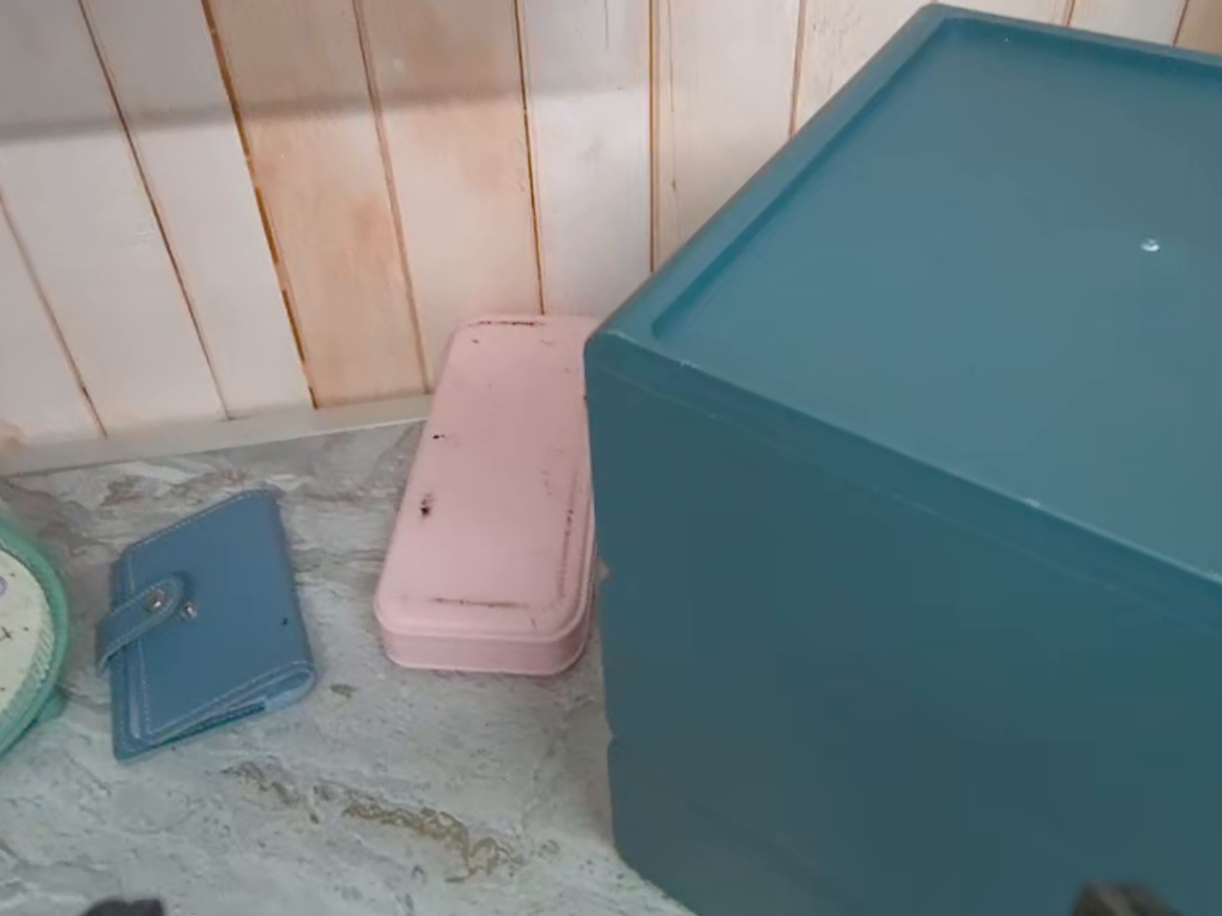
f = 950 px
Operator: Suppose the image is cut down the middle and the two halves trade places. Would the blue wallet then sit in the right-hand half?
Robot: Yes.
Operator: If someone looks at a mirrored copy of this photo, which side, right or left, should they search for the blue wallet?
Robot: Right.
